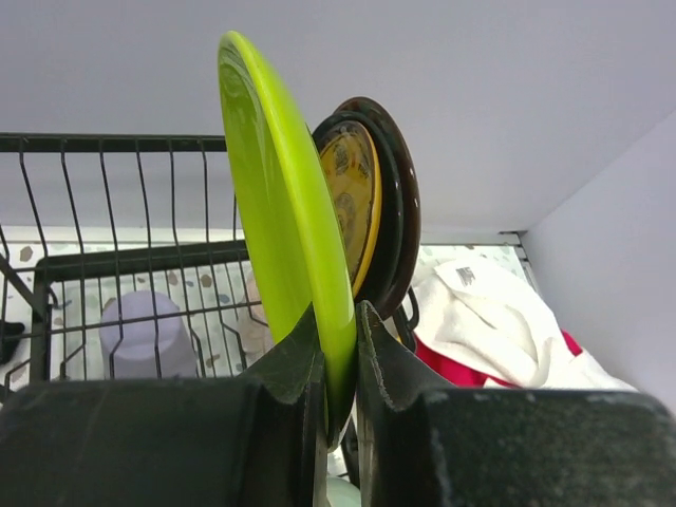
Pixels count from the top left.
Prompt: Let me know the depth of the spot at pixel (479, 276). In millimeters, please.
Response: 580 mm.

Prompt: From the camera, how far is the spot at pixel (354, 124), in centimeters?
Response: 27.1 cm.

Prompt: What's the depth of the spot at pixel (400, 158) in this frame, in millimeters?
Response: 239 mm.

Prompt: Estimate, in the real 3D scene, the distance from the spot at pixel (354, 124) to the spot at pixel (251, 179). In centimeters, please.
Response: 8.9 cm.

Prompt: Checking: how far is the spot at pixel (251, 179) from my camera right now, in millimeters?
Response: 218 mm.

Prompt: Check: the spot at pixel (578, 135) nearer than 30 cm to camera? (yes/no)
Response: No.

